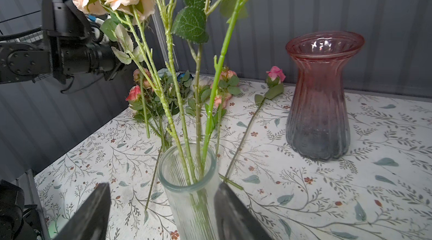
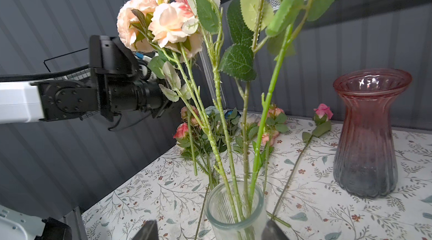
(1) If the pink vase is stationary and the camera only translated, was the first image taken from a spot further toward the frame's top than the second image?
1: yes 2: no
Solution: 2
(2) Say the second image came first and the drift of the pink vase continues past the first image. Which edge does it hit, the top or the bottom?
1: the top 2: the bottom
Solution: 1
